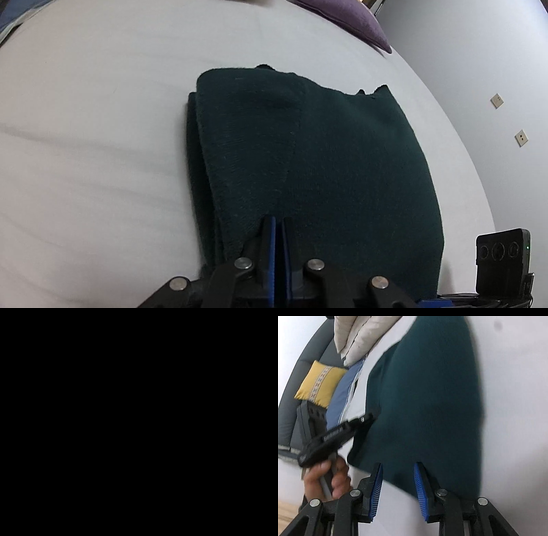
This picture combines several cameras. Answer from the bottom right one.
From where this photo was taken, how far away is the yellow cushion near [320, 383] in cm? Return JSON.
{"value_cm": 94.0}
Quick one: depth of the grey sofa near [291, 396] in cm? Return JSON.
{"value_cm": 88.9}
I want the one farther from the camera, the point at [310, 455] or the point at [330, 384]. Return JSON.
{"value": "point at [330, 384]"}
